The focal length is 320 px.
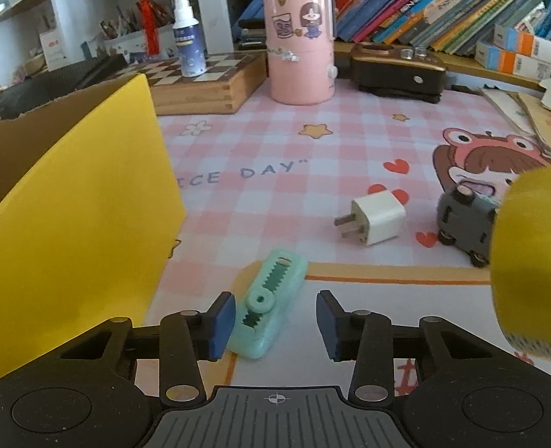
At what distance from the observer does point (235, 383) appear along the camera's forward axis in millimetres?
152

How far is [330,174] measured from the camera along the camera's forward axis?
0.275m

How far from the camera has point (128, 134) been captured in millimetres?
161

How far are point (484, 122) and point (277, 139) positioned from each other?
27.4 centimetres

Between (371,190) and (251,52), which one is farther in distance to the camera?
(251,52)

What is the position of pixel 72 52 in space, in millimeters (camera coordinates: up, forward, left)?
(409, 581, 489)

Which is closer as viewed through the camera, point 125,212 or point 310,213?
point 125,212

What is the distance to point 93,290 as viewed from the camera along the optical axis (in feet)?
0.445

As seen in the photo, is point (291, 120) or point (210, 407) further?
point (291, 120)

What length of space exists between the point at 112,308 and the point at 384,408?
14.4cm

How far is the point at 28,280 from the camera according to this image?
0.309ft

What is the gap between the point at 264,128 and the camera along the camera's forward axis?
0.347 meters

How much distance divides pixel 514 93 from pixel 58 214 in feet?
1.984

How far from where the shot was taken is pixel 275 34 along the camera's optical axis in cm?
33.4

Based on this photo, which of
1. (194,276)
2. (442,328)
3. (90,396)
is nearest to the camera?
(90,396)

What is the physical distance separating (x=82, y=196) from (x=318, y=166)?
20.6 centimetres

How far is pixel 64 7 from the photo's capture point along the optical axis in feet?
1.636

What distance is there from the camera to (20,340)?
0.085 m

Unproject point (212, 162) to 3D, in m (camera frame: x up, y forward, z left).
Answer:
(0.060, 0.306, 0.061)

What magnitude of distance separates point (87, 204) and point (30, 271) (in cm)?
4.6

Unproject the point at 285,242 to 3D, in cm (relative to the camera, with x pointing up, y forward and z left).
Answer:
(-1.3, 22.2, -0.7)

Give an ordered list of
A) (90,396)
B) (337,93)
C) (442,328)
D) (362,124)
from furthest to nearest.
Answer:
(337,93) > (362,124) > (442,328) > (90,396)

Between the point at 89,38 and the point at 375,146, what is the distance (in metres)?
0.748
